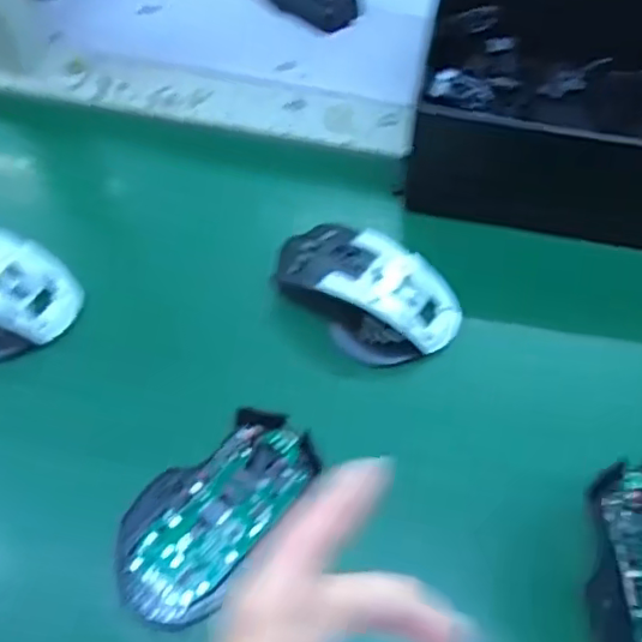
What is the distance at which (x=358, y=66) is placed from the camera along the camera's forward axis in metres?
0.544

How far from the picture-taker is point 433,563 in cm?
47.9

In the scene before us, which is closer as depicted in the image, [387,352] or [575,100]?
[387,352]

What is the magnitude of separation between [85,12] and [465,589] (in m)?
0.527

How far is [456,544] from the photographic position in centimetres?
47.9

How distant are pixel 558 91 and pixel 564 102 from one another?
11 millimetres

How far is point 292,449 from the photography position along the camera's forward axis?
373mm

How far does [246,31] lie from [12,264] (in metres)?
0.279

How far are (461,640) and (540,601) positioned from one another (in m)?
0.061

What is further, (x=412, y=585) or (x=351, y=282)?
(x=412, y=585)

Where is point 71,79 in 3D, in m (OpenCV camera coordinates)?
(-0.181, -0.176, 0.535)

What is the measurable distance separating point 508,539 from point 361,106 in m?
0.331

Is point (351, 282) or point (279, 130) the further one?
point (279, 130)

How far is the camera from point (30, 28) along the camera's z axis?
52.6 cm

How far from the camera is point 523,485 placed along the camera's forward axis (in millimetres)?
474

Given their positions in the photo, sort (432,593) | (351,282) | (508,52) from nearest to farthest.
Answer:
(351,282), (432,593), (508,52)

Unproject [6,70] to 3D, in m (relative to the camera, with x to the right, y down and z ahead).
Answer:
(-0.225, -0.181, 0.532)

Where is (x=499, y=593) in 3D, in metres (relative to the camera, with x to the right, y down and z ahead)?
(0.125, 0.190, 0.465)

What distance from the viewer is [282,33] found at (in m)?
0.573

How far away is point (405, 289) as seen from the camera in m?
0.404

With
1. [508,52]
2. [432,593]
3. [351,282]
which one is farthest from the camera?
[508,52]

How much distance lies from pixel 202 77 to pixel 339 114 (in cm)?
11.5

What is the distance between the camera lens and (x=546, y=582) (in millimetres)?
460
